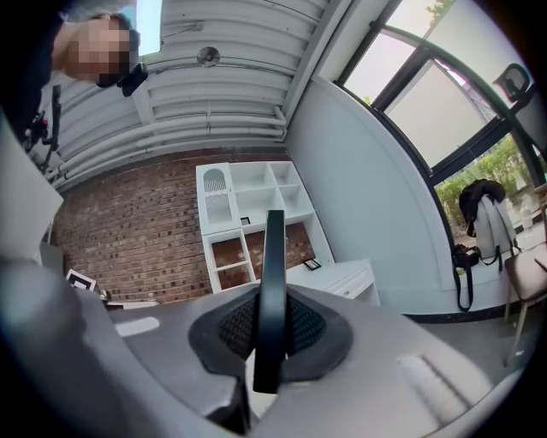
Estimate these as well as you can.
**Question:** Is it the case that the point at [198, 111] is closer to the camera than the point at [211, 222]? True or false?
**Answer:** False

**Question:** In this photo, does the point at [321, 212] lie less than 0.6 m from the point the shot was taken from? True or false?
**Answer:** False

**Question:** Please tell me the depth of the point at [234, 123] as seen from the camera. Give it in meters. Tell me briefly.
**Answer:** Roughly 1.35 m.

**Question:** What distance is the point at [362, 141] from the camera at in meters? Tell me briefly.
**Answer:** I'd estimate 0.86 m.

